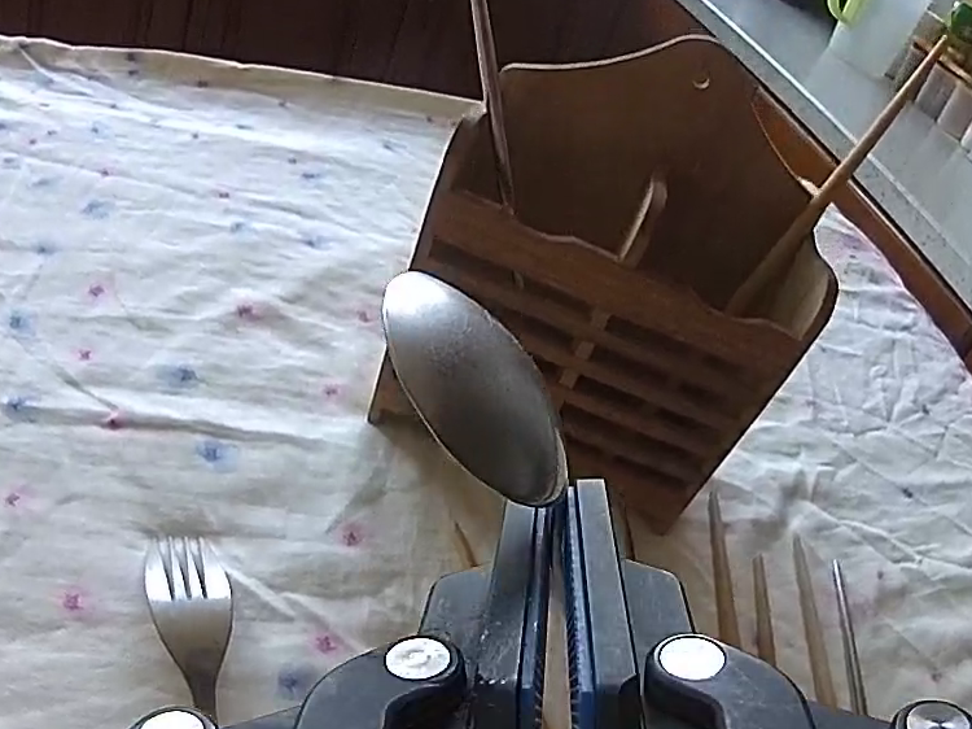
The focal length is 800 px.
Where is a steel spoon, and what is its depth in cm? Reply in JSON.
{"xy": [474, 388], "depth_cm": 10.8}
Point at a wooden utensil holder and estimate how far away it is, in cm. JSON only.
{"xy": [622, 317], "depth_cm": 28.4}
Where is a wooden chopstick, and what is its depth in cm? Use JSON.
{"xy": [831, 190], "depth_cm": 31.1}
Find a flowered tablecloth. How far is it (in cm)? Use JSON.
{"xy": [0, 358], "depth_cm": 27.0}
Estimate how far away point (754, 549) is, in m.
0.353
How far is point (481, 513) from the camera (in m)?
0.316
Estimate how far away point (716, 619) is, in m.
0.314
